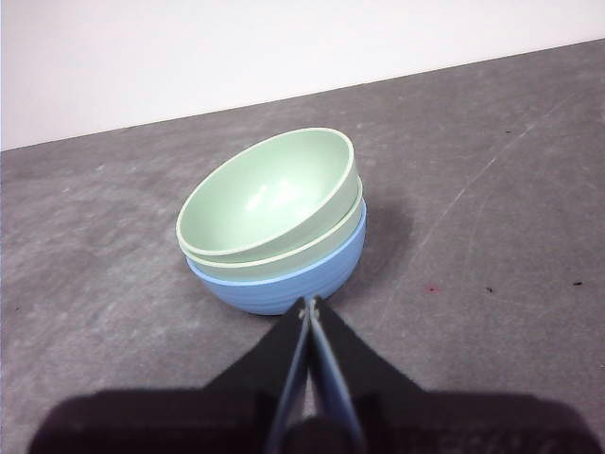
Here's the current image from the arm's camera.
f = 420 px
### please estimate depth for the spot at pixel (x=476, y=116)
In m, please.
0.517 metres.

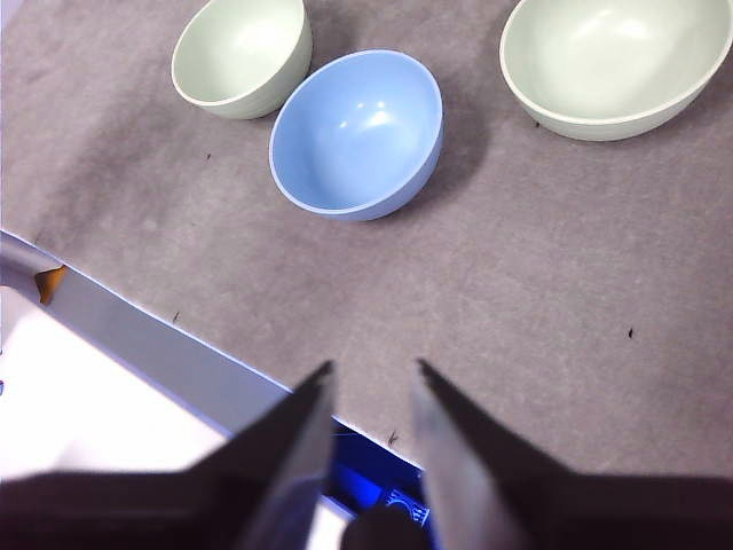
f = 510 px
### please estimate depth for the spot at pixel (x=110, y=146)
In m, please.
0.553 metres.

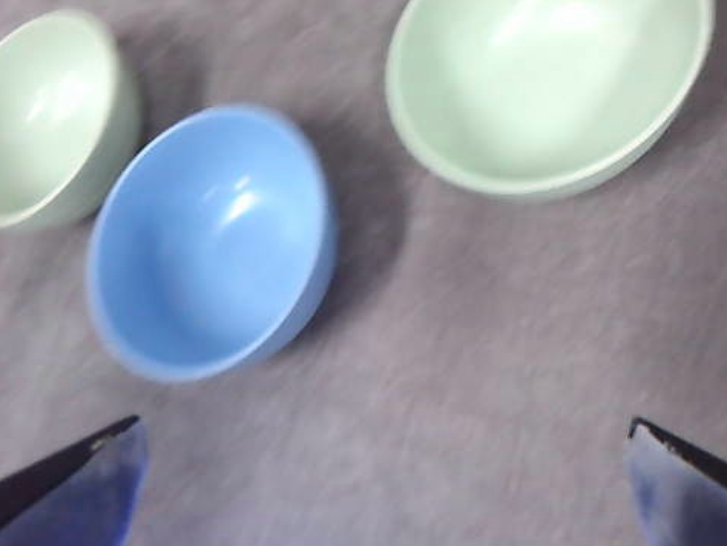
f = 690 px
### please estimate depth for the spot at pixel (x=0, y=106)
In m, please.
0.465 metres.

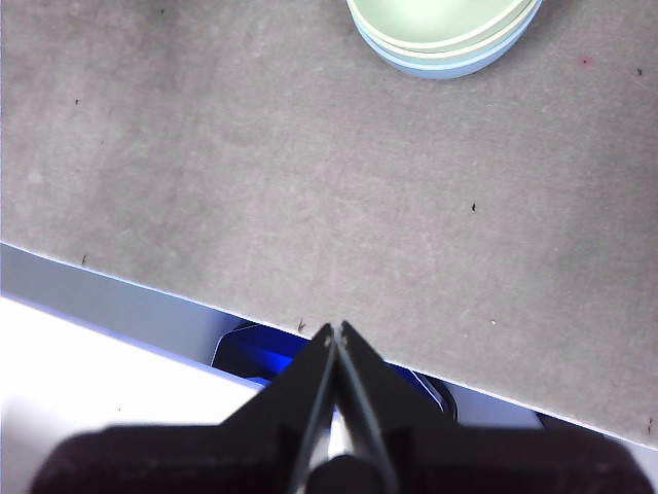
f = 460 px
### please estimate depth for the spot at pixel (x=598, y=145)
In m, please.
0.335 metres.

